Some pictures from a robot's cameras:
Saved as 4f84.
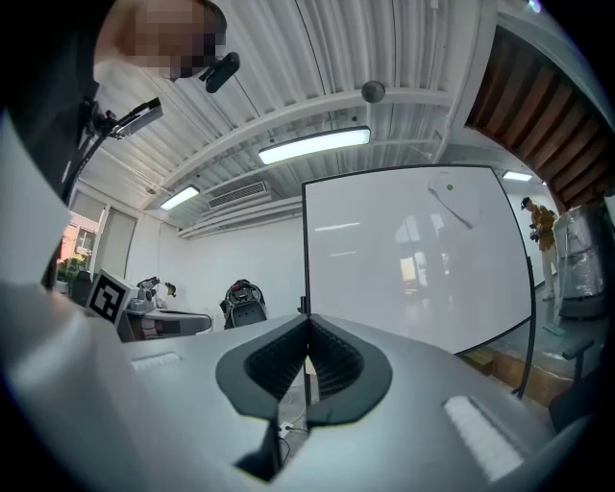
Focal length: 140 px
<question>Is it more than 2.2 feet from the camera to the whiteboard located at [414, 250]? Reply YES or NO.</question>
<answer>NO</answer>
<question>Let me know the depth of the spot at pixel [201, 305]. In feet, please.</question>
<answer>approximately 9.3 feet</answer>
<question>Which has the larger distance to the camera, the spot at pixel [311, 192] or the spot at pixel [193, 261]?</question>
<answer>the spot at pixel [193, 261]</answer>
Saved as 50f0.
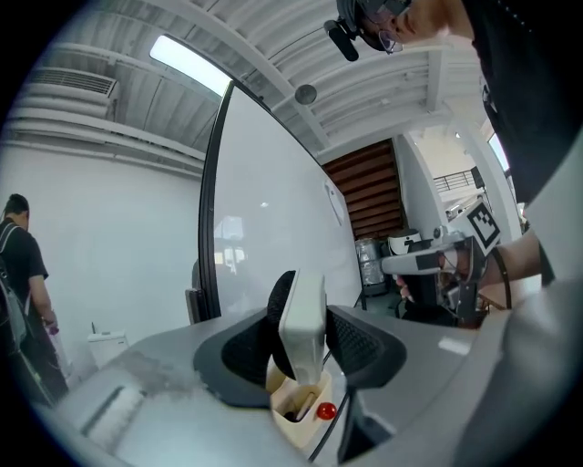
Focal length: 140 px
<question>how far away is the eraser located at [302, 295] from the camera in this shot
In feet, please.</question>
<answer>approximately 0.3 feet</answer>
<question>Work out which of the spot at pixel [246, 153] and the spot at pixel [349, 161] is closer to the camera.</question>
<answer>the spot at pixel [246, 153]</answer>
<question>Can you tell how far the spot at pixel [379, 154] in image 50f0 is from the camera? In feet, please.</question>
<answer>approximately 6.0 feet</answer>
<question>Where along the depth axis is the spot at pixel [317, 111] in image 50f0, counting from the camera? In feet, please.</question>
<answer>approximately 4.3 feet</answer>
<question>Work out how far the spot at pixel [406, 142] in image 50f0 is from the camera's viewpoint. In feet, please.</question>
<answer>approximately 4.4 feet</answer>
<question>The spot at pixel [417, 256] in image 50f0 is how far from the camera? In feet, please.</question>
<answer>approximately 0.5 feet</answer>
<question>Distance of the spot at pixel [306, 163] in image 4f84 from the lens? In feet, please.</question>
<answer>approximately 6.5 feet</answer>
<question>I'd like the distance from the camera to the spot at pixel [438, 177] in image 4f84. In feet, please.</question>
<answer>approximately 1.8 feet</answer>
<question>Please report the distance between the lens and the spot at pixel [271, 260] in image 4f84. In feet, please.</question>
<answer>approximately 8.8 feet</answer>
